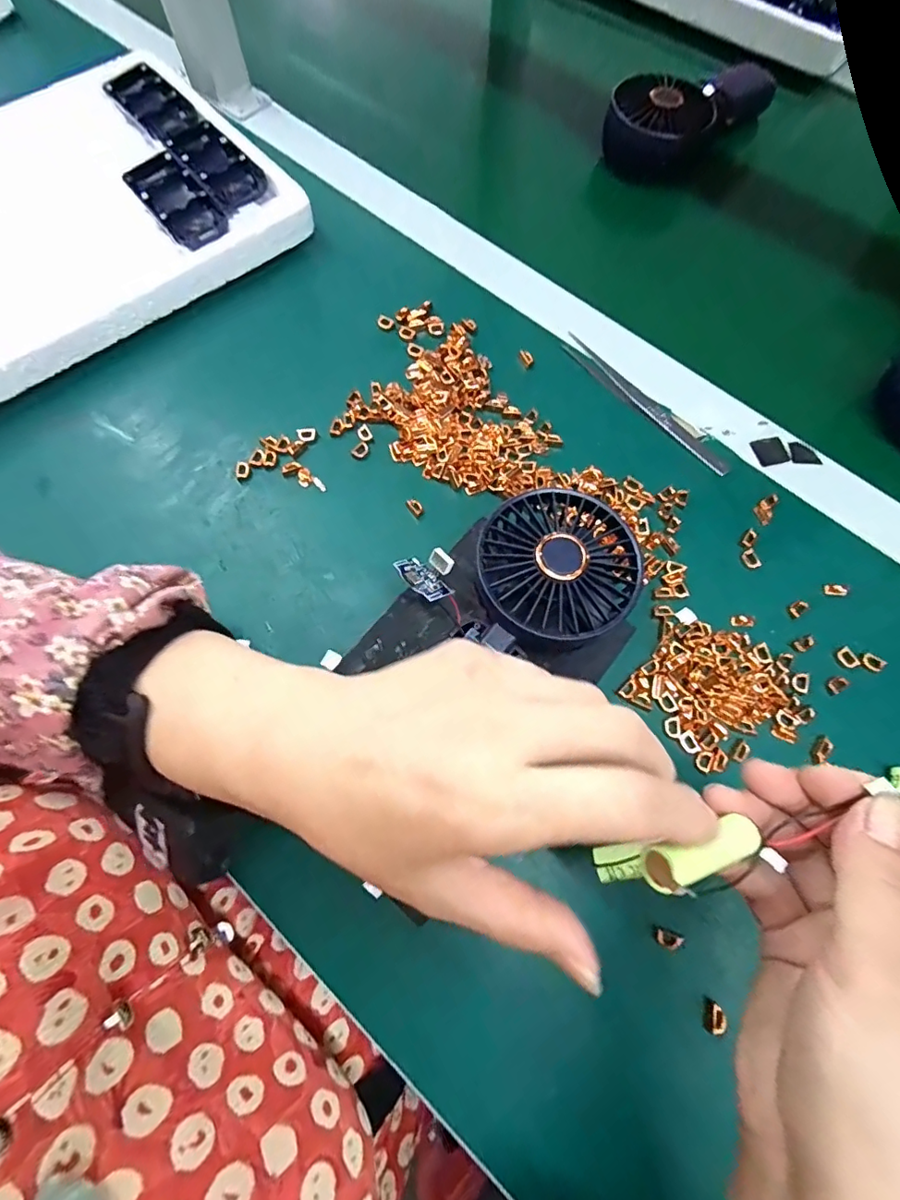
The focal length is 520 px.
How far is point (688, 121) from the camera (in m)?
0.443
